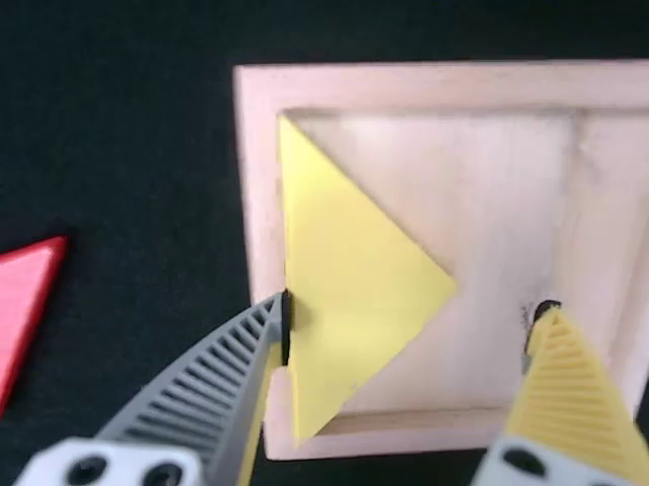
[request] How far is the spot at pixel <358, 140> from where the picture was taken in mm? Tell me briefly.
[reply] Estimated at 118 millimetres.
[request] The spot at pixel <474, 279> is how far from the camera in mm? Tell me briefly.
[reply] Close to 132 millimetres.
[request] What's the z-distance of the spot at pixel <594, 145> from the camera in mm? Answer in a sentence.
[reply] It's about 122 millimetres away.
[request] Which is the more distant of the spot at pixel <242, 57> and the spot at pixel <642, 458>? Answer in a sentence.
[reply] The spot at pixel <242, 57> is further away.
[request] Give me the depth of the spot at pixel <590, 143>. Use mm. Tell me briefly.
[reply] Maybe 122 millimetres.
[request] How far back from the lens is the spot at pixel <567, 117> in mm? Answer in a sentence.
[reply] I'd say 120 millimetres.
